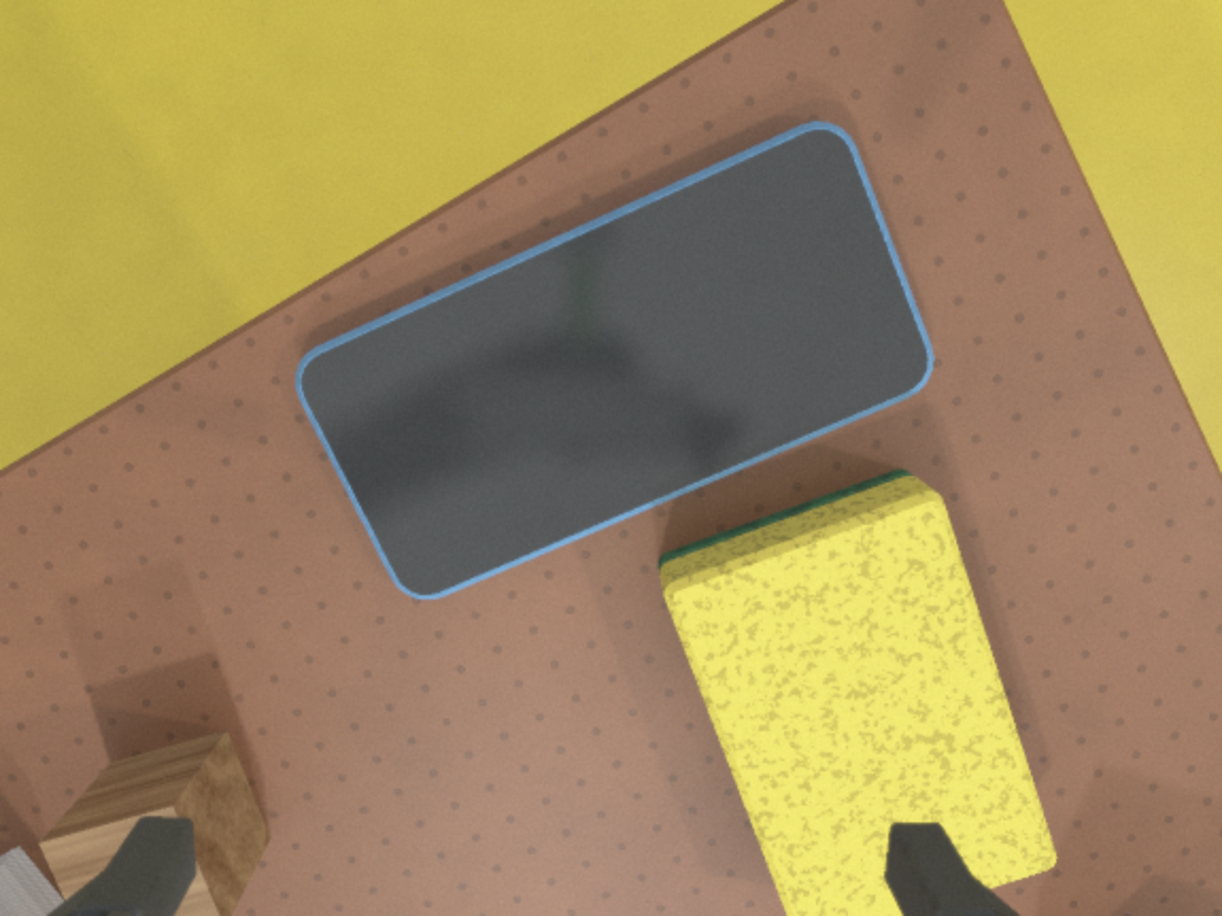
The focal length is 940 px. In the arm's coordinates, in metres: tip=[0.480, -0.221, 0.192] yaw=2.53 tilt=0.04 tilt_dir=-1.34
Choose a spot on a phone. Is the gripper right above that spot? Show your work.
Phone: at (621, 364)
Spot straight below the gripper: (562, 549)
Error right in the picture ≈ 0.015 m
Error up in the picture ≈ 0.052 m
Picture right, in the arm's axes = (cos(yaw), sin(yaw)) = (cos(2.53), sin(2.53)) = (-0.819, 0.574)
Picture up, in the arm's axes = (-sin(yaw), cos(yaw)) = (-0.574, -0.819)
Move = error right * picture right + error up * picture up = 0.015 * (-0.819, 0.574) + 0.052 * (-0.574, -0.819) = (-0.042, -0.034) m
Target = tip + move = (0.480, -0.221) + (-0.042, -0.034) = (0.438, -0.255) m
Distance to move = sqrt((-0.042)^2 + (-0.034)^2) = 0.054 m
Lined up (within 0.02 m)? 0.054 >= 0.02, so no
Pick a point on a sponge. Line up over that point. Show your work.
Sponge: at (855, 693)
Spot straight below the gripper: (562, 549)
Error right in the picture ≈ 0.075 m
Error up in the picture ≈ -0.027 m
Picture right, in the arm's axes = (cos(yaw), sin(yaw)) = (cos(2.53), sin(2.53)) = (-0.819, 0.574)
Picture up, in the arm's axes = (-sin(yaw), cos(yaw)) = (-0.574, -0.819)
Move = error right * picture right + error up * picture up = 0.075 * (-0.819, 0.574) + (-0.027) * (-0.574, -0.819) = (-0.046, 0.065) m
Target = tip + move = (0.480, -0.221) + (-0.046, 0.065) = (0.434, -0.156) m
Distance to move = sqrt((-0.046)^2 + 0.065^2) = 0.080 m
Lined up before moving (within 0.02 m)? 0.080 >= 0.02, so no
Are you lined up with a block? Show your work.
Block: at (168, 787)
Spot straight below the gripper: (562, 549)
Error right in the picture ≈ -0.099 m
Error up in the picture ≈ -0.058 m
Picture right, in the arm's axes = (cos(yaw), sin(yaw)) = (cos(2.53), sin(2.53)) = (-0.819, 0.574)
Picture up, in the arm's axes = (-sin(yaw), cos(yaw)) = (-0.574, -0.819)
Move = error right * picture right + error up * picture up = -0.099 * (-0.819, 0.574) + (-0.058) * (-0.574, -0.819) = (0.114, -0.009) m
Target = tip + move = (0.480, -0.221) + (0.114, -0.009) = (0.594, -0.230) m
Distance to move = sqrt(0.114^2 + (-0.009)^2) = 0.114 m
Lined up (within 0.02 m)? 0.114 >= 0.02, so no
